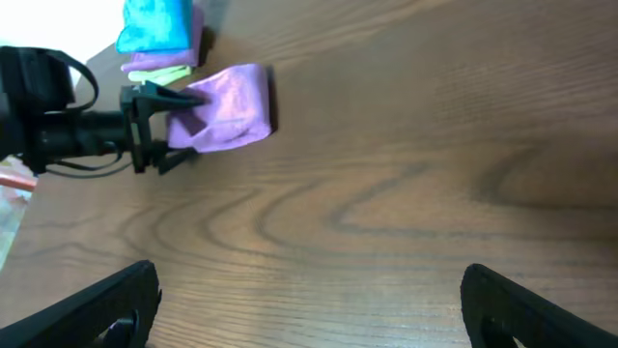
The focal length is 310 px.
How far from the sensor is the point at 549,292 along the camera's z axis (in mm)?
205

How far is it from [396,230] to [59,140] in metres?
0.38

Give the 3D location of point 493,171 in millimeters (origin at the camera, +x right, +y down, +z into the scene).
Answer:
(150, -1, 249)

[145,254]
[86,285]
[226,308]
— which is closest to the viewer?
[226,308]

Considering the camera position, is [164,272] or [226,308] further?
[164,272]

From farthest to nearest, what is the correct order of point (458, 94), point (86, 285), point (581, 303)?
1. point (86, 285)
2. point (458, 94)
3. point (581, 303)

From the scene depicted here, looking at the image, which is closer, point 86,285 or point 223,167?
point 223,167

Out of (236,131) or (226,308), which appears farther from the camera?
(236,131)

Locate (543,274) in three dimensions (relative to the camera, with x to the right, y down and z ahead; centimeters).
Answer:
(16.1, 6.9, 21.0)

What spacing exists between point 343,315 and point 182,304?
218mm

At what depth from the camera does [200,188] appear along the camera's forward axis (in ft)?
1.46

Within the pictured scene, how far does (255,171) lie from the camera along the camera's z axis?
39.5 cm

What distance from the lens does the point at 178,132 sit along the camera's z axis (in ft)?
1.45

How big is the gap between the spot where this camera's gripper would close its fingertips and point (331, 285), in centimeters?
20.8

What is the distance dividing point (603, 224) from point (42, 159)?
516mm

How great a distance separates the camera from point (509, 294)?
0.241ft

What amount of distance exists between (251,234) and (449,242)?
0.694 feet

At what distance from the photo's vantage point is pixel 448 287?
0.779 ft

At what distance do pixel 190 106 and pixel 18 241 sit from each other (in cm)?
69.7

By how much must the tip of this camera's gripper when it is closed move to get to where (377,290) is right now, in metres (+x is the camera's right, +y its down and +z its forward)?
(0.060, 0.065, 0.170)

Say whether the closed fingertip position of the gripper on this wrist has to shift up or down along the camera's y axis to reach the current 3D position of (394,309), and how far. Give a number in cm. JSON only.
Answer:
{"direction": "down", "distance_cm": 7.6}

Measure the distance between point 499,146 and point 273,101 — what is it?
0.894ft

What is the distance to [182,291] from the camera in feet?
1.29

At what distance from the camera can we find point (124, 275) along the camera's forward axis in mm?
80

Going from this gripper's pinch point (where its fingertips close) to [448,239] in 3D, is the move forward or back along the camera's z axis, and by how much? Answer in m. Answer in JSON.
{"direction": "forward", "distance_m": 0.155}

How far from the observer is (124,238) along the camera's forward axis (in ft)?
1.66

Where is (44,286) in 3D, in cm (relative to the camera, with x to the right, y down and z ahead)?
(-50.4, 22.0, 59.9)
